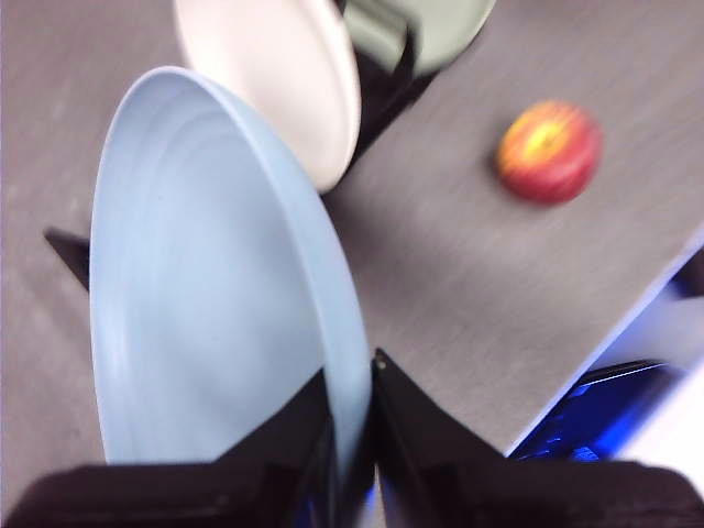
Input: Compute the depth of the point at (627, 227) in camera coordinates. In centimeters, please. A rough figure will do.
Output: Estimated at 40 centimeters.
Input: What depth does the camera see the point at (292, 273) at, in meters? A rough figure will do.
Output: Its depth is about 0.17 meters.
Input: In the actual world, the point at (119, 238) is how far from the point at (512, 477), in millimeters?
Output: Approximately 223 millimeters.
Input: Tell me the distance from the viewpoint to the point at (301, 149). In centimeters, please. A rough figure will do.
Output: Close to 43 centimeters.
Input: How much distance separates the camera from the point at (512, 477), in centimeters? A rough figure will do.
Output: 7 centimeters from the camera.
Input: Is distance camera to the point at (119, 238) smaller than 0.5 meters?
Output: Yes
